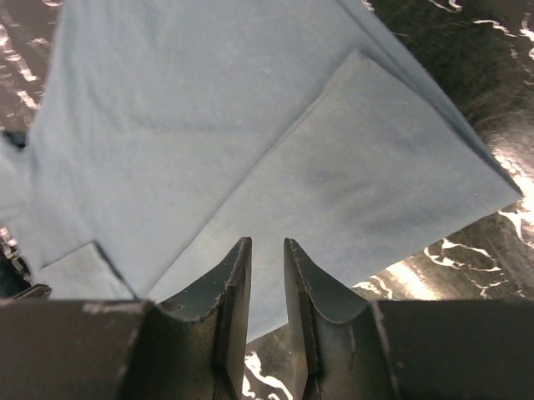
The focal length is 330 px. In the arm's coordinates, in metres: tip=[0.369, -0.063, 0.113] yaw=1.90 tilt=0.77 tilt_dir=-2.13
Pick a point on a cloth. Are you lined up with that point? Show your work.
Cloth: at (201, 124)
Spot straight below the gripper: (342, 194)
Error right in the image ≈ -0.124 m
Error up in the image ≈ 0.046 m
Image right, in the arm's axes = (cos(yaw), sin(yaw)) = (cos(1.90), sin(1.90)) = (-0.323, 0.946)
Image up, in the arm's axes = (-sin(yaw), cos(yaw)) = (-0.946, -0.323)
Move = error right × image right + error up × image up = -0.124 × (-0.323, 0.946) + 0.046 × (-0.946, -0.323) = (-0.003, -0.132) m
Target = tip + move = (0.369, -0.063) + (-0.003, -0.132) = (0.366, -0.195) m
Length of the move = √((-0.003)² + (-0.132)²) = 0.132 m
Lined up (within 0.02 m)? 0.132 ≥ 0.02, so no
